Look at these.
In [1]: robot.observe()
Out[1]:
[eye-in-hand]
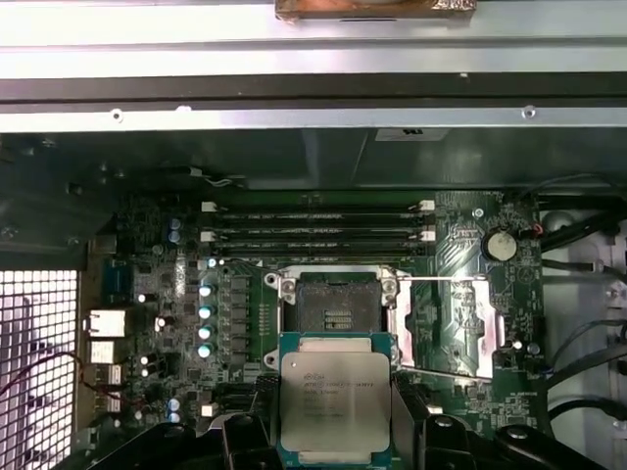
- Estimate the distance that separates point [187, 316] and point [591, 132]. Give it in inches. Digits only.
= 9.8
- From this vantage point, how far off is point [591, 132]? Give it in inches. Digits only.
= 5.2
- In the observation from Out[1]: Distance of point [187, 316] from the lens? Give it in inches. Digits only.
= 10.8
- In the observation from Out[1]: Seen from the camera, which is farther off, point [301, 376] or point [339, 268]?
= point [339, 268]
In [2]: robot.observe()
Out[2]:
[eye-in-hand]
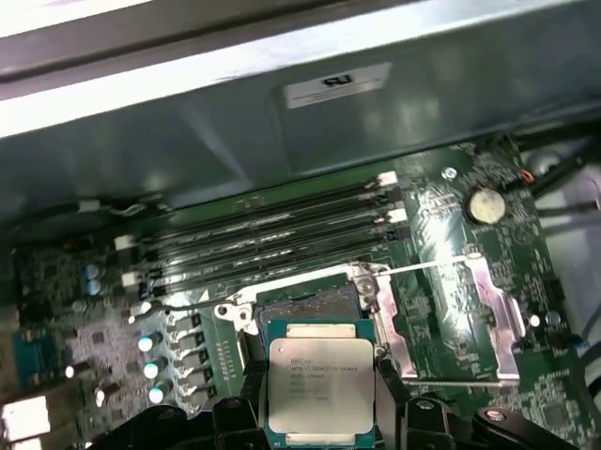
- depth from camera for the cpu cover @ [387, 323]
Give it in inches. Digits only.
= 8.0
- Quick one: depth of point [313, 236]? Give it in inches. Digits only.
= 8.4
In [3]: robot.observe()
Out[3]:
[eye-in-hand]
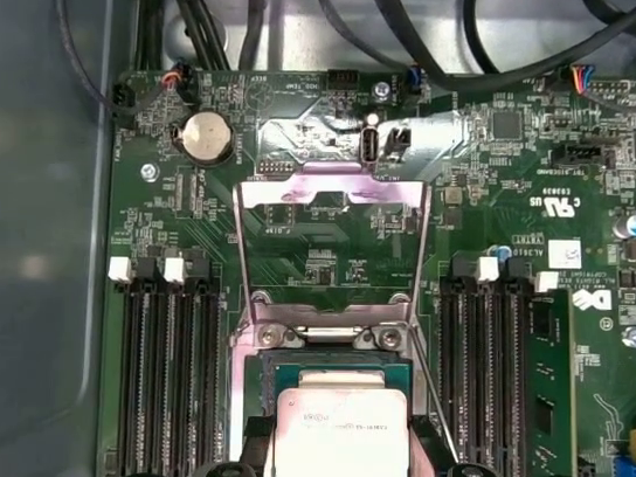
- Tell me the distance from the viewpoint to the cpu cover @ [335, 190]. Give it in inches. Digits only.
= 5.6
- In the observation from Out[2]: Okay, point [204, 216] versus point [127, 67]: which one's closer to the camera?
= point [127, 67]
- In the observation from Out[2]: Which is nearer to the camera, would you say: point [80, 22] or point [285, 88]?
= point [80, 22]
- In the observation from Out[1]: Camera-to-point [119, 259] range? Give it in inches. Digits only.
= 10.8
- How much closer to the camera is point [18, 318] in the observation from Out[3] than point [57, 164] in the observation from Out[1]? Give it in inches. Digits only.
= 1.5
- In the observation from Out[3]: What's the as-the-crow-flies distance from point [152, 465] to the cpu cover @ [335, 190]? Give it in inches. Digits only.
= 5.0
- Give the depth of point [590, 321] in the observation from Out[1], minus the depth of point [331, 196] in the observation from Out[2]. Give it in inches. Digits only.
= 2.6
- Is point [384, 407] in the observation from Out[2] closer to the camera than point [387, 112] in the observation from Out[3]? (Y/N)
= Y
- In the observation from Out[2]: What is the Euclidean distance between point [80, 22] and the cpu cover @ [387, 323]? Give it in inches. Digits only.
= 7.3
